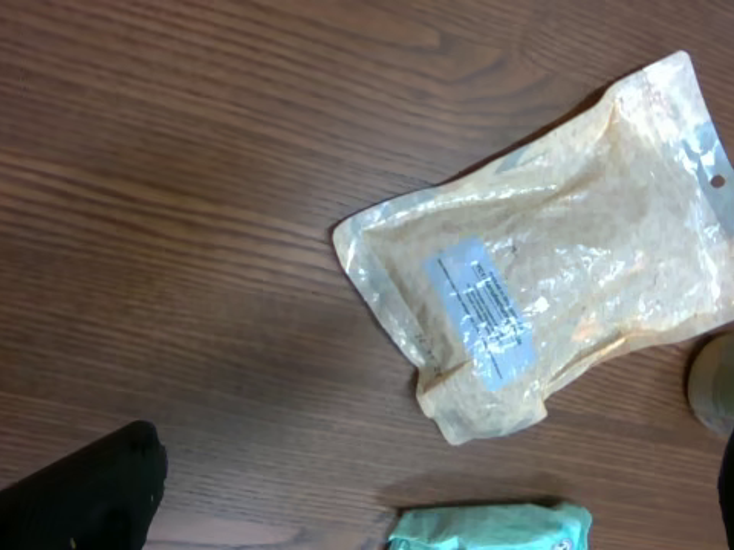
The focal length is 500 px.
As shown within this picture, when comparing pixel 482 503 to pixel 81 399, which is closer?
pixel 81 399

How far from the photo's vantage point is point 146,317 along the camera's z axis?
26.0cm

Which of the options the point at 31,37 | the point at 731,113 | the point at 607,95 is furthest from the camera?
the point at 731,113

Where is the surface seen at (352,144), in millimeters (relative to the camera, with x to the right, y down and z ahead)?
(-7, -70, 268)

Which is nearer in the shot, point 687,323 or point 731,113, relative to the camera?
point 687,323

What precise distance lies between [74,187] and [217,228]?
69 millimetres

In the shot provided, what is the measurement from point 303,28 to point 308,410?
0.664 feet

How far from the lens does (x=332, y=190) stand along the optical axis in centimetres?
26.8

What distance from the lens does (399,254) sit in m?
0.26

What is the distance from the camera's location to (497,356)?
0.823 ft

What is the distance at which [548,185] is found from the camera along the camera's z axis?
0.27 meters

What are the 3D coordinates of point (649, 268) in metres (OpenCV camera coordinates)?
(0.156, -0.004, 0.261)

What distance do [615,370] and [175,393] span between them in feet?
0.84

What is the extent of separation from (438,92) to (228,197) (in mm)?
127

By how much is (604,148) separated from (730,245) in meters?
0.09

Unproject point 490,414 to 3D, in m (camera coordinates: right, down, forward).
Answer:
(0.067, 0.076, 0.263)

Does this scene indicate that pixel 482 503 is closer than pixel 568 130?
No

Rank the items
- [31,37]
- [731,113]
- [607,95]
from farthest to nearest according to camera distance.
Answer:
[731,113] → [607,95] → [31,37]

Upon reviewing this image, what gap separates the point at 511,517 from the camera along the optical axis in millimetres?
273

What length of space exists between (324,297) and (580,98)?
7.46 inches

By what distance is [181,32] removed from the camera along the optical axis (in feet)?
0.83

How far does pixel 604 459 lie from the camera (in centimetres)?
29.8

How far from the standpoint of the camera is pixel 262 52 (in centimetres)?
26.0
